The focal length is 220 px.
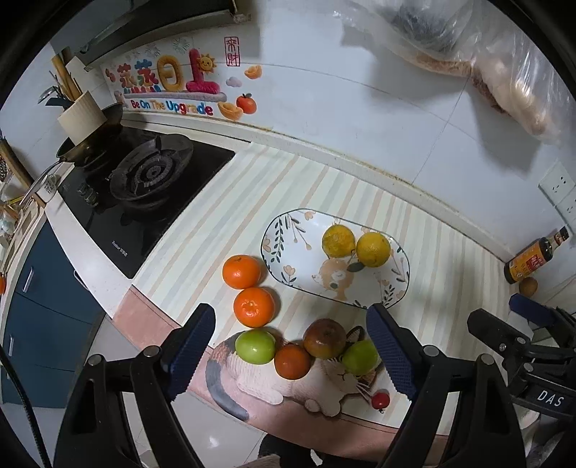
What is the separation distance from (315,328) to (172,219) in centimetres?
36.4

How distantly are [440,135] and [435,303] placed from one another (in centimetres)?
33.5

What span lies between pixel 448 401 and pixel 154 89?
1.169 metres

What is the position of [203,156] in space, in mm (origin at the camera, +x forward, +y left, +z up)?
(525, 229, 236)

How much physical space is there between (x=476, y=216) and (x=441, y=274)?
0.191 m

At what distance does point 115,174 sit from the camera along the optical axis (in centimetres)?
43.4

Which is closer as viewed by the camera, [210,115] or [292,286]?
[292,286]

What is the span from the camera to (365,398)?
0.945ft

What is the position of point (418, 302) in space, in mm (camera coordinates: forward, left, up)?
(368, -252, -114)

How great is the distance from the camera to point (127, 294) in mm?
351

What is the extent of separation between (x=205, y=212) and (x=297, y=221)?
19.8 centimetres

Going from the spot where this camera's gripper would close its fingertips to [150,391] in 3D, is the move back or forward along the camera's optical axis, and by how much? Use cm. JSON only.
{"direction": "back", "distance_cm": 8.1}

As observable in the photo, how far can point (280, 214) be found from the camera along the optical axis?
413 millimetres

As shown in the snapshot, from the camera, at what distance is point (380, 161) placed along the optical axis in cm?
44.8

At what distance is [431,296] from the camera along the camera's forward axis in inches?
14.73

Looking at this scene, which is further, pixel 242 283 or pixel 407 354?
pixel 242 283

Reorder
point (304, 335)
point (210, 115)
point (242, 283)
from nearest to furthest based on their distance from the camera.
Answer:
1. point (304, 335)
2. point (242, 283)
3. point (210, 115)

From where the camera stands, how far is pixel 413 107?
0.998 ft

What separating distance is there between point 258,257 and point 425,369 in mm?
358

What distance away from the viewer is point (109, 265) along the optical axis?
14.74 inches

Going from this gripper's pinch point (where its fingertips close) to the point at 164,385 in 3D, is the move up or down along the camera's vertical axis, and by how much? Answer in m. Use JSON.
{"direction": "down", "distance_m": 0.017}

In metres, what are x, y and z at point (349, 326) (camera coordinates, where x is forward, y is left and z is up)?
(0.349, -0.102, -0.139)

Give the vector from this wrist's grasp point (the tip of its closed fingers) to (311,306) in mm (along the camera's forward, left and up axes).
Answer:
(234, -37, -70)

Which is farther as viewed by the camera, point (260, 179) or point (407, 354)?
point (260, 179)

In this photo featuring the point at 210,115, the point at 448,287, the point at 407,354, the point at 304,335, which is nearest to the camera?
the point at 407,354

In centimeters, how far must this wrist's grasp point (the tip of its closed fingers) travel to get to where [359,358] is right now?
22.6

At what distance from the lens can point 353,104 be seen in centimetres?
36.4
